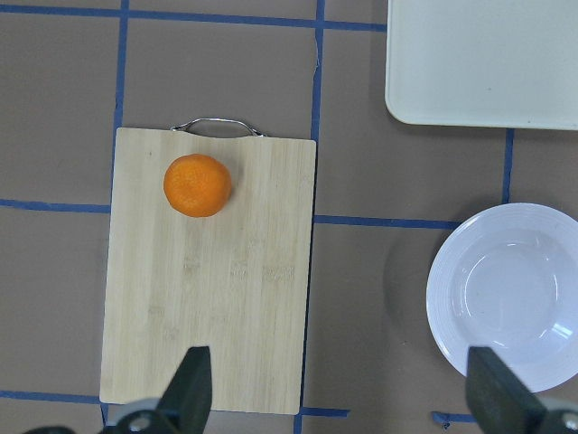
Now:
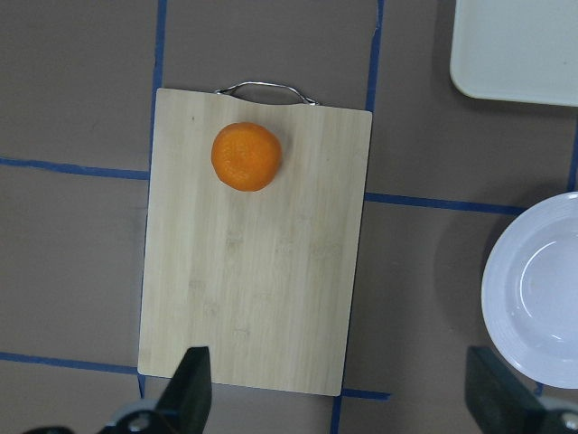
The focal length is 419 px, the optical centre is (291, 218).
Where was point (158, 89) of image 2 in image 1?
[118, 129]
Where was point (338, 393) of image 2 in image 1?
[296, 412]
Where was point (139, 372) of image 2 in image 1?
[101, 400]
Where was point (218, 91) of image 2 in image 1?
[173, 128]
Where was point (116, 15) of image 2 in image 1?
[78, 64]
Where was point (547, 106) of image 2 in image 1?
[475, 129]
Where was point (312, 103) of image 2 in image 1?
[261, 135]
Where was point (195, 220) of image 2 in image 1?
[154, 247]
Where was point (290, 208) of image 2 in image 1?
[243, 232]
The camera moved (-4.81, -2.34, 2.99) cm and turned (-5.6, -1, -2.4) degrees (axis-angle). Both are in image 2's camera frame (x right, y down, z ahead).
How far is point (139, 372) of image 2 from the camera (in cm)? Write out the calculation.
Same point in image 1: (101, 400)
Lens distortion: small
Without the rotation = (101, 400) rotated by (5.6, 1, 2.4) degrees = (110, 345)
Parallax in x = 110 - 139 = -29 px
Pixels from centre = 110 - 291 = -181 px
Depth = (focal length * move right - pixels from centre * move ahead) / parallax = (419 * (-4.81) - (-181) * 2.99) / (-29) = (-2015.39 - (-541.19)) / (-29) = -1474.2 / (-29) = 50.8 cm
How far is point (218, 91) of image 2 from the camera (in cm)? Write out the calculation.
Same point in image 1: (173, 128)
Lens distortion: small
Without the rotation = (173, 128) rotated by (5.6, 1, 2.4) degrees = (183, 80)
Parallax in x = 183 - 218 = -35 px
Pixels from centre = 183 - 291 = -108 px
Depth = (focal length * move right - pixels from centre * move ahead) / parallax = (419 * (-4.81) - (-108) * 2.99) / (-35) = (-2015.39 - (-322.92)) / (-35) = -1692.47 / (-35) = 48.4 cm
